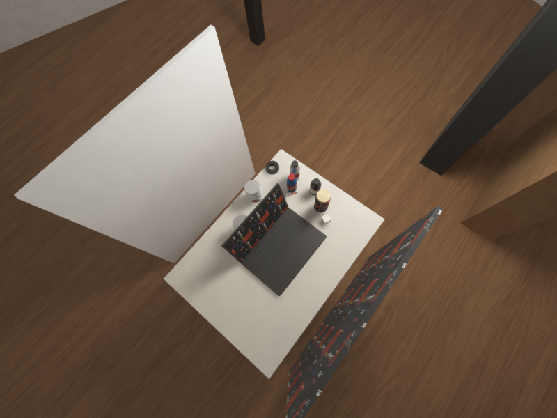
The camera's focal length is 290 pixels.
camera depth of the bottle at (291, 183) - 1.3 meters
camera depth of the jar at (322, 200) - 1.2 meters
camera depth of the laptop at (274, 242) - 1.3 meters
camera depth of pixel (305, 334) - 1.8 meters
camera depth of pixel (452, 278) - 1.9 meters
